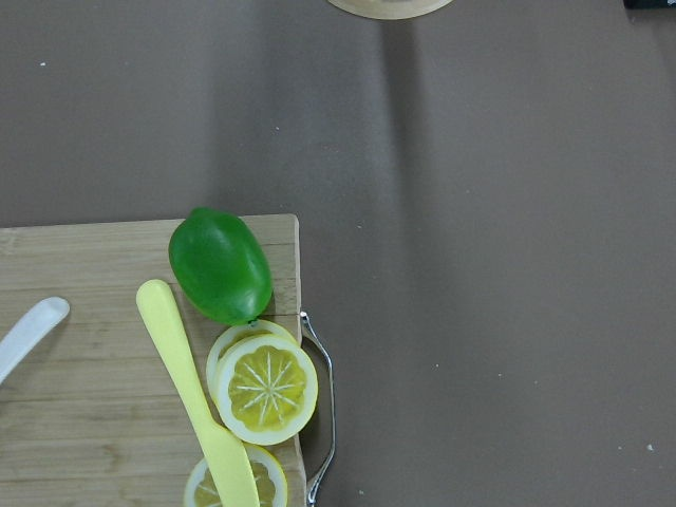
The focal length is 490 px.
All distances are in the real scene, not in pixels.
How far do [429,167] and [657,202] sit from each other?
0.509ft

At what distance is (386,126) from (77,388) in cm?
26.0

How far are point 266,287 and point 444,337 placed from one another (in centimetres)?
12.0

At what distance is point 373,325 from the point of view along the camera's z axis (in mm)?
315

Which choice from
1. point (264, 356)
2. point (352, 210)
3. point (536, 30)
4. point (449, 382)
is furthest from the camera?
point (536, 30)

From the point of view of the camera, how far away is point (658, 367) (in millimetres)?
307

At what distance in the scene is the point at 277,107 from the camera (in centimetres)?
34.8

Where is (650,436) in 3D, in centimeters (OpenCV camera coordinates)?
(19.1, 11.3, 29.8)

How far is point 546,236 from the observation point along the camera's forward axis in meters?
0.326

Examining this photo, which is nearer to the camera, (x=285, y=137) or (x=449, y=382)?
(x=449, y=382)

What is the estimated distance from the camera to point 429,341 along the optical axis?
0.313 meters

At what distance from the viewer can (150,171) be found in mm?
339

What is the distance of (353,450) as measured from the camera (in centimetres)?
29.9

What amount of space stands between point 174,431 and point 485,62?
0.322 metres

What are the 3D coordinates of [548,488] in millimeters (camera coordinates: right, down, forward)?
(126, 142, 293)

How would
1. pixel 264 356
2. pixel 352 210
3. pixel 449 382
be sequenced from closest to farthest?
pixel 264 356, pixel 449 382, pixel 352 210

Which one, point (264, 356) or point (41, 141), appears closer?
point (264, 356)

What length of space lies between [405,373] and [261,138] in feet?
0.613

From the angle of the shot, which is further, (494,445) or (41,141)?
(41,141)

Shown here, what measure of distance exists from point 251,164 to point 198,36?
4.34 inches

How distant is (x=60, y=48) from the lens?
361 millimetres

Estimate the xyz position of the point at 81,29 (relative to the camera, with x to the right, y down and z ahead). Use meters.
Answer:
(-0.193, -0.167, 0.364)

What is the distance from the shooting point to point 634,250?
0.322 meters
